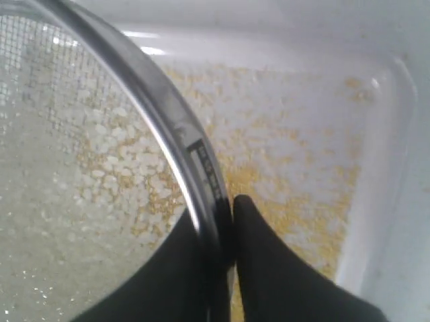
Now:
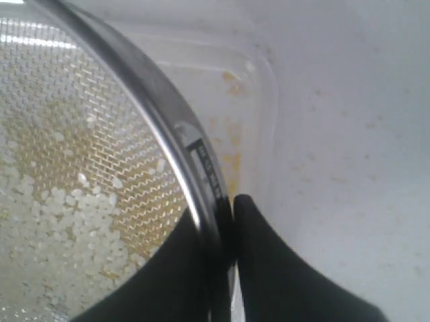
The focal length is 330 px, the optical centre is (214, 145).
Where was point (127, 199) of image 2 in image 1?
hidden
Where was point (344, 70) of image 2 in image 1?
out of view
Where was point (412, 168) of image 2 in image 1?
out of view
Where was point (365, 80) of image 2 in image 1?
out of view
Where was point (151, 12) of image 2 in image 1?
[231, 14]
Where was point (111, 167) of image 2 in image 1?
hidden
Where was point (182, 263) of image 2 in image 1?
on the gripper
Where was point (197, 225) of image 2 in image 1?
moved
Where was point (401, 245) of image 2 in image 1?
out of view
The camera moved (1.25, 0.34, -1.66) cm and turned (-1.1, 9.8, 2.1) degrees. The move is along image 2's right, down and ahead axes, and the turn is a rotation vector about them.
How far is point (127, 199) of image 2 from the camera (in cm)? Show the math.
Match in image 1: hidden, so can't triangulate
Depth: about 13.7 cm
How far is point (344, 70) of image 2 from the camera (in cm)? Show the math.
Match in image 1: out of view, so can't triangulate
Depth: about 17.4 cm
